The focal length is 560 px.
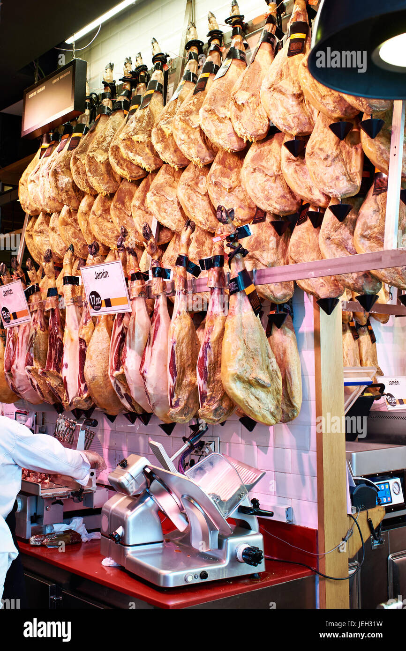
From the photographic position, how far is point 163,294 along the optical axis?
148 inches

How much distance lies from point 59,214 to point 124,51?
169cm

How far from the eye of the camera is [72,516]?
161 inches

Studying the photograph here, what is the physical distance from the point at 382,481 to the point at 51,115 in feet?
13.3

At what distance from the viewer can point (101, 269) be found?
3852mm

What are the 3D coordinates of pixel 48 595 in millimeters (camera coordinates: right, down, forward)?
(-945, 1653, 3408)

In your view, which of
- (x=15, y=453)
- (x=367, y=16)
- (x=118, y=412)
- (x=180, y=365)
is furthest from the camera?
(x=118, y=412)

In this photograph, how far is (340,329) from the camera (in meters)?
3.49

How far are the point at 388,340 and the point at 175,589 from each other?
3.90 m

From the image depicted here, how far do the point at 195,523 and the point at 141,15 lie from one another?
4.51m

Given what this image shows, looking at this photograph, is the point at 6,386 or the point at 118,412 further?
the point at 6,386

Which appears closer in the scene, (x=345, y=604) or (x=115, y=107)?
(x=345, y=604)

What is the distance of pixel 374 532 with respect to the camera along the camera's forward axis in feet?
11.9

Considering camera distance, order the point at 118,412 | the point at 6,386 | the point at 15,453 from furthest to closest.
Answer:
the point at 6,386, the point at 118,412, the point at 15,453

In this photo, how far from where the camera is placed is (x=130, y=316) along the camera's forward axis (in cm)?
397

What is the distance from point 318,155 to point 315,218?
0.35m

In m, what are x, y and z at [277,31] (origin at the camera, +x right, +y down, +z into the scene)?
(0.46, -1.82, 3.45)

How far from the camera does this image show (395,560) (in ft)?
12.5

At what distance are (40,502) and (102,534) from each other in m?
0.79

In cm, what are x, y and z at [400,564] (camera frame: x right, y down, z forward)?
(135, 164, 383)

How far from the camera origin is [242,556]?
9.54 feet

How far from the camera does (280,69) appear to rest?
3.05m
